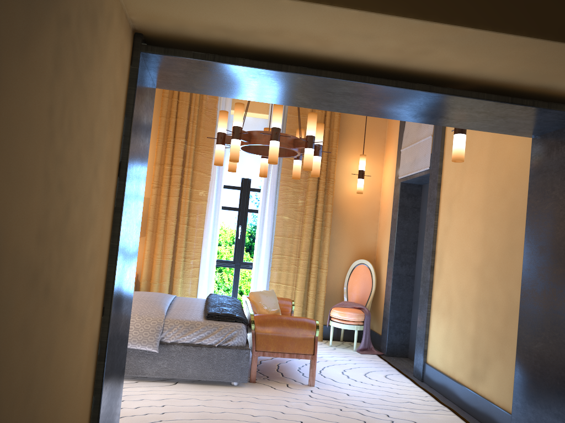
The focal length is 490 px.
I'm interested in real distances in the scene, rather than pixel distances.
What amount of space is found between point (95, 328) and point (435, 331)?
141 inches

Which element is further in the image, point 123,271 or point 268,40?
point 123,271

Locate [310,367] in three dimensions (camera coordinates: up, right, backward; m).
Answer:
(-1.31, 0.25, -4.37)

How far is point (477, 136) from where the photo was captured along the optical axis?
14.4 ft

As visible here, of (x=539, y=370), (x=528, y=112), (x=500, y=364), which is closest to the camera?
(x=528, y=112)

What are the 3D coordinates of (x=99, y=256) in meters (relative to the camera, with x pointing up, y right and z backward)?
(-0.15, -0.79, -2.12)

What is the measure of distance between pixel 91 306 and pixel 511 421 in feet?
8.83

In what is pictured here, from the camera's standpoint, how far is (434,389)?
4685mm

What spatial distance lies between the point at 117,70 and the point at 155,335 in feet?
8.20

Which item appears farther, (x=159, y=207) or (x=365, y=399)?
(x=159, y=207)

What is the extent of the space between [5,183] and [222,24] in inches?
53.4

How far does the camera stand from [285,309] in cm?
578

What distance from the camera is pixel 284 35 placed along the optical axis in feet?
7.30

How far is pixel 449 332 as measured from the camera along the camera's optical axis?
4544mm

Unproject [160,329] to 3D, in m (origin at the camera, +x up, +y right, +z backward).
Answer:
(-0.90, -1.01, -4.06)

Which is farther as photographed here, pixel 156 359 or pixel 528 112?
pixel 156 359

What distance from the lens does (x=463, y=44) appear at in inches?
84.5

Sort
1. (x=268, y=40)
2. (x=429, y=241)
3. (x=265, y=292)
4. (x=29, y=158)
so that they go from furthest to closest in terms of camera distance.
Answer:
(x=265, y=292) → (x=429, y=241) → (x=268, y=40) → (x=29, y=158)

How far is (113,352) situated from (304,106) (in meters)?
1.78

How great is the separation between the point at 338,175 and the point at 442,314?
2.72 m

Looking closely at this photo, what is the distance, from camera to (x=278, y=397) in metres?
3.95

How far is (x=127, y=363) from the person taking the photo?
401 centimetres

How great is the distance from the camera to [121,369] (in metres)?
2.74
